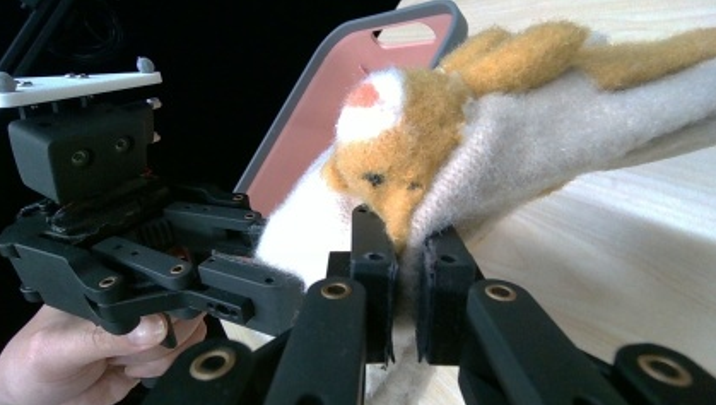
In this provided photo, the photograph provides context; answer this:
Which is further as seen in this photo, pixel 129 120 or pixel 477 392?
pixel 129 120

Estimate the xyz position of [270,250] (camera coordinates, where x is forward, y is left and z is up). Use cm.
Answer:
(14.4, 3.4, -1.9)

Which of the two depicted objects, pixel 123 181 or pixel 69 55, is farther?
pixel 69 55

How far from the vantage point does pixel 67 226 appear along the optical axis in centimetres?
15.7

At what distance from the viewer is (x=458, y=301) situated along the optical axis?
7.4 cm

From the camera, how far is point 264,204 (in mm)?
407

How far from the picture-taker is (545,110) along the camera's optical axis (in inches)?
3.34

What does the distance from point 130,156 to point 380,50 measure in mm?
286

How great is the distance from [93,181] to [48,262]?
0.042 metres

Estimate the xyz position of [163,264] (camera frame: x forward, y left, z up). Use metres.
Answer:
(0.138, 0.073, -0.023)

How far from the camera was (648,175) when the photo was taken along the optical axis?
0.717 ft

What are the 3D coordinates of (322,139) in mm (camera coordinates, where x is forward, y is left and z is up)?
(428, 41, 73)

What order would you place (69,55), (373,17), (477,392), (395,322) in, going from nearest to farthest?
1. (477,392)
2. (395,322)
3. (373,17)
4. (69,55)

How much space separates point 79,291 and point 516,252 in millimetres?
242

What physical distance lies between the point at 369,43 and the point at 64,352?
355 mm

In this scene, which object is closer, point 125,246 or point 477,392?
point 477,392

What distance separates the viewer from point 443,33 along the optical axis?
1.019ft

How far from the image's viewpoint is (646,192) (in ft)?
0.707

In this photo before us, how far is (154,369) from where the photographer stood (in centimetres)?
19.3

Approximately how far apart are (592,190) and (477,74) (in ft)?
0.630

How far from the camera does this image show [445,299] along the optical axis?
7.4 centimetres

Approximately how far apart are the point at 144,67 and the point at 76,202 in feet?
0.233

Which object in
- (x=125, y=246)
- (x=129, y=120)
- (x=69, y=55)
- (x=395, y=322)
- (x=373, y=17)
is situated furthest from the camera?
(x=69, y=55)
